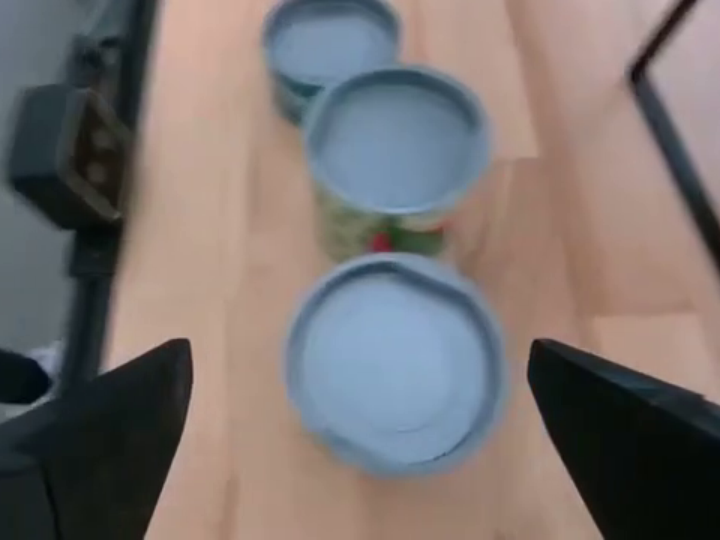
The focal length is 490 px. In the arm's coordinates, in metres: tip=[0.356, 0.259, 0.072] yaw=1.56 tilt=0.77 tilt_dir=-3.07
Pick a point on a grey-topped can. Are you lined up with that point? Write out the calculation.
Grey-topped can: pixel (396, 375)
Spot straight below the gripper: (368, 385)
Offset right in the image ~ 0.008 m
Offset up in the image ~ 0.003 m
Image right, in the arm's axes = (cos(yaw), sin(yaw)) = (cos(1.56), sin(1.56)) = (0.011, 1.000)
Image up, in the arm's axes = (-sin(yaw), cos(yaw)) = (-1.000, 0.011)
Move = offset right * image right + offset up * image up = 0.008 * (0.011, 1.000) + 0.003 * (-1.000, 0.011) = (-0.003, 0.008) m
Goal = tip + move = (0.356, 0.259) + (-0.003, 0.008) = (0.353, 0.267) m
Distance to move = sqrt((-0.003)**2 + 0.008**2) = 0.009 m
Lined up (within 0.02 m)? 0.009 < 0.02, so yes
